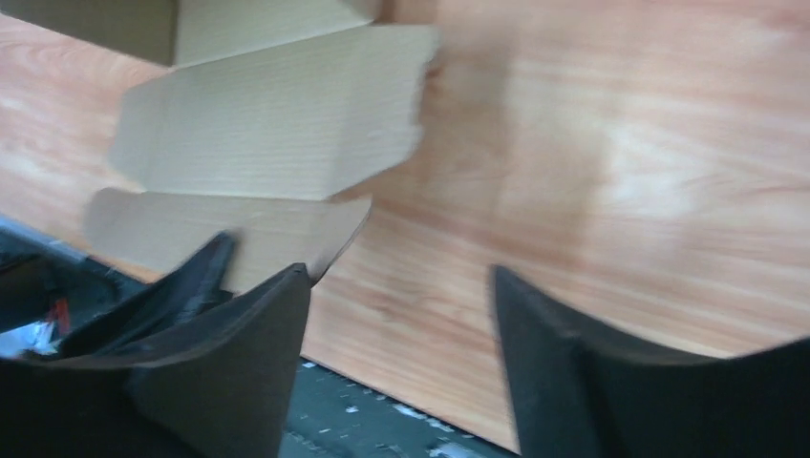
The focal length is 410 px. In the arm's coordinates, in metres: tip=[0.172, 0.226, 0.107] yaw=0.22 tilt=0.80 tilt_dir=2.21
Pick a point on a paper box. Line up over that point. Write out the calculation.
Paper box: pixel (277, 119)
Where the gripper would land: (458, 231)
Error right in the picture ≈ -0.116 m
Error up in the picture ≈ 0.068 m
Picture right, in the arm's axes = (cos(yaw), sin(yaw)) = (cos(0.22), sin(0.22)) = (0.976, 0.218)
Picture up, in the arm's axes = (-sin(yaw), cos(yaw)) = (-0.218, 0.976)
Move = error right * picture right + error up * picture up = -0.116 * (0.976, 0.218) + 0.068 * (-0.218, 0.976) = (-0.128, 0.041) m
Goal = tip + move = (0.172, 0.226) + (-0.128, 0.041) = (0.044, 0.267) m
Distance to move = sqrt((-0.128)^2 + 0.041^2) = 0.134 m
Lined up before moving (within 0.02 m)? 0.134 >= 0.02, so no
